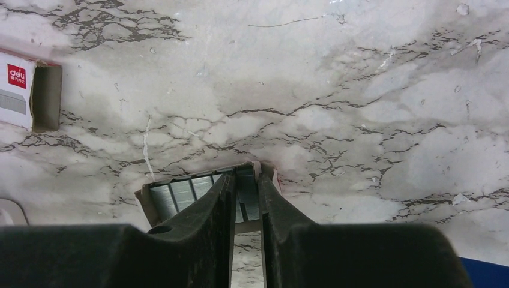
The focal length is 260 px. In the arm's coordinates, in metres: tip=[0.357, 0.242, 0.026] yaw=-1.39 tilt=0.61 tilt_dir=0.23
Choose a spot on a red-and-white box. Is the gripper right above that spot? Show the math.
Red-and-white box: pixel (30, 76)
Spot straight below the gripper: (247, 176)
Error right in the picture ≈ -0.104 m
Error up in the picture ≈ 0.058 m
Picture right, in the arm's axes = (cos(yaw), sin(yaw)) = (cos(-1.39), sin(-1.39)) = (0.180, -0.984)
Picture up, in the arm's axes = (-sin(yaw), cos(yaw)) = (0.984, 0.180)
Move = error right × picture right + error up × picture up = -0.104 × (0.180, -0.984) + 0.058 × (0.984, 0.180) = (0.038, 0.113) m
New position = tip + move = (0.357, 0.242) + (0.038, 0.113) = (0.395, 0.355) m
Distance to move = √(0.038² + 0.113²) = 0.119 m
Lined up (within 0.02 m)? 0.119 ≥ 0.02, so no
